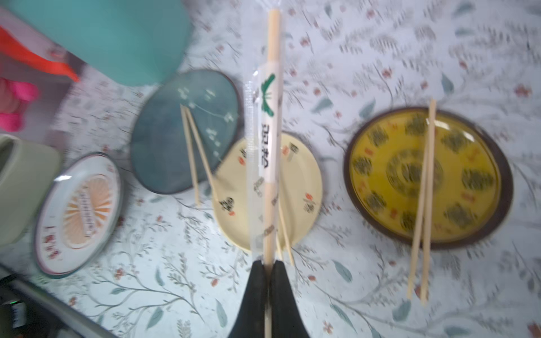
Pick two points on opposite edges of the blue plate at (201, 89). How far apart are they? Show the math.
True size ≈ 21.4 cm
Edge pixels: (146, 188), (221, 73)
Size in pixels = √((221 − 146)² + (188 − 73)²) = 137 px
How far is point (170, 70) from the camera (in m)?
0.387
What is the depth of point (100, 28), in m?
0.286
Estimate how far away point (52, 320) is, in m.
0.293
